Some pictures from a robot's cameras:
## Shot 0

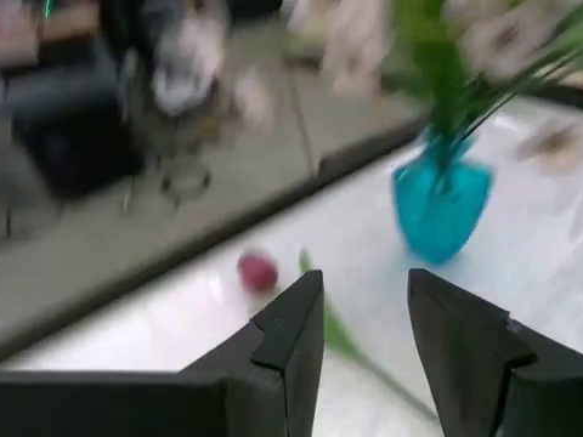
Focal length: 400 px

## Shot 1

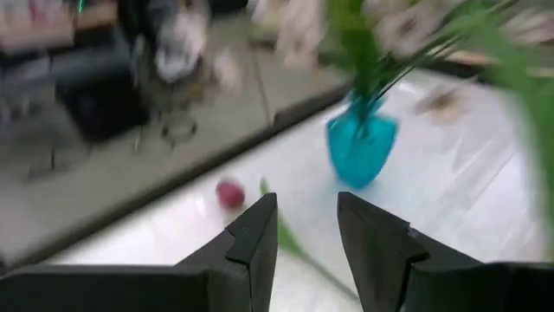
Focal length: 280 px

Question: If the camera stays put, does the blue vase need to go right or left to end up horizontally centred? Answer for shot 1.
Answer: Left.

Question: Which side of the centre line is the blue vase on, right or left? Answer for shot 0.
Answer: Right.

